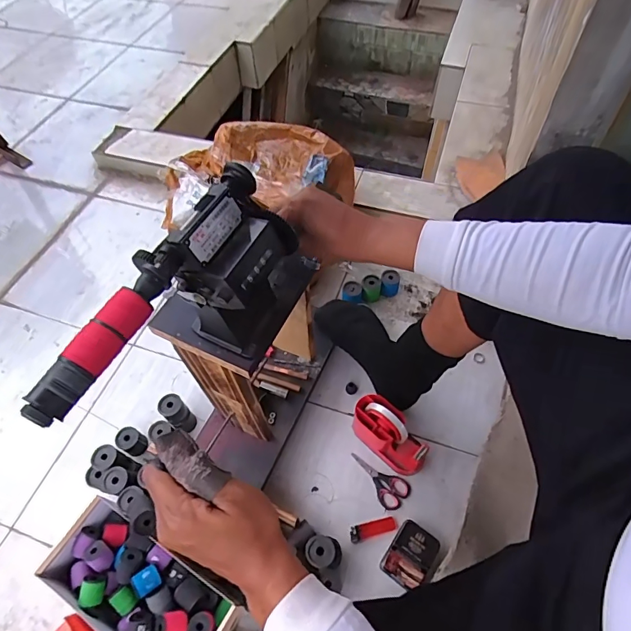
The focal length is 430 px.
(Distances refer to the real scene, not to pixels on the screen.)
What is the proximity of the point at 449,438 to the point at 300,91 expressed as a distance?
6.492ft

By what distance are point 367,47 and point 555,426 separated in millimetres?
2305

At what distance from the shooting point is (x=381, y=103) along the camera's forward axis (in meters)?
2.293

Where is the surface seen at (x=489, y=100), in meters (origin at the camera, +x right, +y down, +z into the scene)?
(0.551, -0.681, 1.355)

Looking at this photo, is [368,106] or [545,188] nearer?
[545,188]

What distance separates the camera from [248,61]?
5.538 ft

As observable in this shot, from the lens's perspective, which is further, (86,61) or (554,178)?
(86,61)

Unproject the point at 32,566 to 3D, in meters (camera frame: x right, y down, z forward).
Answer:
(-0.490, 0.436, 0.743)

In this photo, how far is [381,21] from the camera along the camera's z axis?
7.199ft

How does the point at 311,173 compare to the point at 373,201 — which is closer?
the point at 311,173

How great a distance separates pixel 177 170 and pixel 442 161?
718 mm

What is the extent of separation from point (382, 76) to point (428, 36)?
294 millimetres

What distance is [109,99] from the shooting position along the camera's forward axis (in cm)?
157.0

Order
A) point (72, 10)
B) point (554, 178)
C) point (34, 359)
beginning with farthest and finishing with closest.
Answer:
point (72, 10) > point (34, 359) > point (554, 178)

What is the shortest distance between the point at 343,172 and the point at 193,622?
2.971 ft

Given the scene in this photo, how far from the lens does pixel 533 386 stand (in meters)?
0.509

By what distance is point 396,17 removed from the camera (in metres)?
2.186

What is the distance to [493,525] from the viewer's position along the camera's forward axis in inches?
28.10

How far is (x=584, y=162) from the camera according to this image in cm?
48.8

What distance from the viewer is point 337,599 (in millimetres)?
355

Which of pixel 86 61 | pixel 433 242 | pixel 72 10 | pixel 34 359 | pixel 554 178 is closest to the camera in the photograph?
pixel 433 242

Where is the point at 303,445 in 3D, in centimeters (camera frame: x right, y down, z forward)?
(-2.4, 25.5, 83.7)

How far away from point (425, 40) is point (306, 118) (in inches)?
27.79
